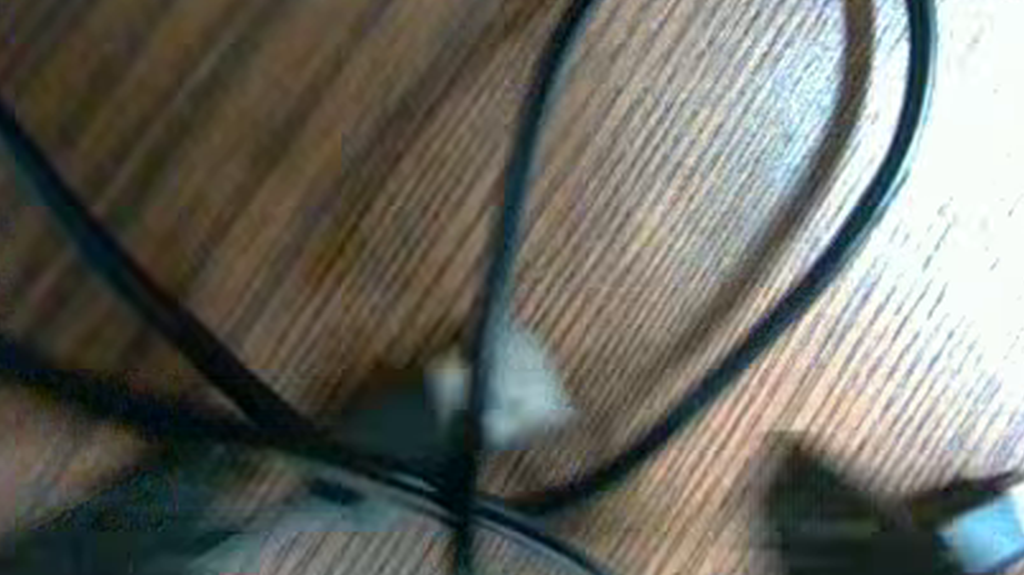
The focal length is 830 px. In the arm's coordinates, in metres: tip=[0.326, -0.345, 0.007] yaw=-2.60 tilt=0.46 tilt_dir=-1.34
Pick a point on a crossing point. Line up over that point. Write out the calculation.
Crossing point: pixel (467, 497)
Where the gripper would land: (483, 430)
Offset right in the image ≈ -0.003 m
Offset up in the image ≈ -0.009 m
Image right, in the arm's axes = (cos(yaw), sin(yaw)) = (cos(-2.60), sin(-2.60)) = (-0.857, -0.516)
Image up, in the arm's axes = (-sin(yaw), cos(yaw)) = (0.516, -0.857)
Move = offset right × image right + offset up × image up = -0.003 × (-0.857, -0.516) + (-0.009) × (0.516, -0.857) = (-0.002, 0.009) m
New position = tip + move = (0.326, -0.345) + (-0.002, 0.009) = (0.324, -0.336) m
Distance to move = √((-0.002)² + 0.009²) = 0.009 m
Lined up to begin with (within 0.02 m)? 0.009 < 0.02, so yes
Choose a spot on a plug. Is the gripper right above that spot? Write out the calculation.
Plug: pixel (1002, 520)
Where the gripper would land: (483, 430)
Offset right in the image ≈ 0.078 m
Offset up in the image ≈ -0.018 m
Image right, in the arm's axes = (cos(yaw), sin(yaw)) = (cos(-2.60), sin(-2.60)) = (-0.857, -0.516)
Image up, in the arm's axes = (-sin(yaw), cos(yaw)) = (0.516, -0.857)
Move = offset right × image right + offset up × image up = 0.078 × (-0.857, -0.516) + (-0.018) × (0.516, -0.857) = (-0.076, -0.025) m
New position = tip + move = (0.326, -0.345) + (-0.076, -0.025) = (0.250, -0.370) m
Distance to move = √((-0.076)² + (-0.025)²) = 0.080 m
Lined up (within 0.02 m)? 0.080 ≥ 0.02, so no
